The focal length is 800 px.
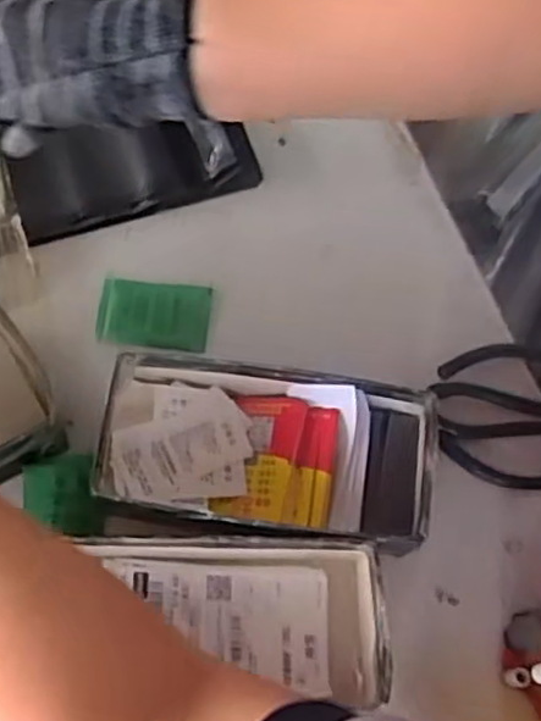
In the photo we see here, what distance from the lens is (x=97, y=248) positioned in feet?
2.060

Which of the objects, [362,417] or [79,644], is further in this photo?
[362,417]

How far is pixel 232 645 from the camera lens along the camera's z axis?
50.1 centimetres

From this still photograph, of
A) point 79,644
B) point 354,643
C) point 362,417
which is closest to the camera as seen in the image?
point 79,644

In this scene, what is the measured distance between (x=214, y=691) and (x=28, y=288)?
1.339 ft

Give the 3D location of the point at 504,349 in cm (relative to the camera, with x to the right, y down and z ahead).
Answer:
(17.2, -0.6, 61.8)

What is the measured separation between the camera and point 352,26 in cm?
37.9

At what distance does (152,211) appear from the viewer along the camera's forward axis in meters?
0.645

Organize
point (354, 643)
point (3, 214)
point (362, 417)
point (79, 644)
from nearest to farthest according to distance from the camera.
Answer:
point (79, 644) < point (354, 643) < point (362, 417) < point (3, 214)

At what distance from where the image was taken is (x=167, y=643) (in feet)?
0.971

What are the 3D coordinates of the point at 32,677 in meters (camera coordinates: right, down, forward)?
(-0.084, 0.112, 0.266)

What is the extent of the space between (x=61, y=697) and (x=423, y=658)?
1.028ft

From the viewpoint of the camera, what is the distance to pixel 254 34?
1.262 ft

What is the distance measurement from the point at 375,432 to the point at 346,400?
31mm

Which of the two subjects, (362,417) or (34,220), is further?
(34,220)

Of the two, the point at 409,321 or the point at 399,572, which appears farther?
the point at 409,321

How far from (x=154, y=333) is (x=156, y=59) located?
24.7cm

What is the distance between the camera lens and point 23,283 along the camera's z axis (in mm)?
611

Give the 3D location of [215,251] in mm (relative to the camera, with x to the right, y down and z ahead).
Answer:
(-44, -83, 639)

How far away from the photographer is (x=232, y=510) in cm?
53.0

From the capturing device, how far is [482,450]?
22.95 inches

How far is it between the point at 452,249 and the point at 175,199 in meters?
0.222

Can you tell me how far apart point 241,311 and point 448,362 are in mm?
158
